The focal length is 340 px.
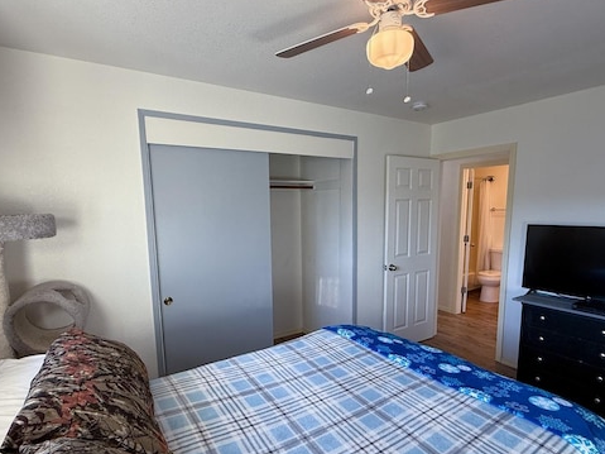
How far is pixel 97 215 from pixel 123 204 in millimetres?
165

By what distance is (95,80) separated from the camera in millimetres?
2181

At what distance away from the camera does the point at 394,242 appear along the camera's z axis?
353cm

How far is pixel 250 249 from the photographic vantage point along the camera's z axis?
282 centimetres

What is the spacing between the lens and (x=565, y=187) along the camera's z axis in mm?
2806

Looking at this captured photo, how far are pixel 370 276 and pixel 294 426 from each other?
2.32m

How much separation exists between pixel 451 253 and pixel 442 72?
3.10 meters

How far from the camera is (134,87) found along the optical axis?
7.52 ft

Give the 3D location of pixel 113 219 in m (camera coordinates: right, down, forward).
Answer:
(-1.23, -0.04, 2.23)

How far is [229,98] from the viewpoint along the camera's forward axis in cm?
262

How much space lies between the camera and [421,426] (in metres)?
1.22

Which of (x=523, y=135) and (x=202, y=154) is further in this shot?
(x=523, y=135)

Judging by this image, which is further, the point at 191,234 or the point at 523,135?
the point at 523,135

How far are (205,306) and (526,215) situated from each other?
290cm

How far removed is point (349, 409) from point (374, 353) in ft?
1.91

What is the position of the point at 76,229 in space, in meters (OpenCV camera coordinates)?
(-1.40, 0.03, 2.11)

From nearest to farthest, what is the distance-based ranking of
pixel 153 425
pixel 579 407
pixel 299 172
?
pixel 153 425 < pixel 579 407 < pixel 299 172

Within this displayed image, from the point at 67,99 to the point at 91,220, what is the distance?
0.72 m

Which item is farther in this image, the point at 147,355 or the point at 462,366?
the point at 147,355

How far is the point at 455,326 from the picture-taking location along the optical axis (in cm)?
423

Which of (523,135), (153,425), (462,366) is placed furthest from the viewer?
(523,135)

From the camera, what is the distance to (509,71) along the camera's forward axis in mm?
2339

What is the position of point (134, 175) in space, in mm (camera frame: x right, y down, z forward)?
(-1116, -332, 2298)
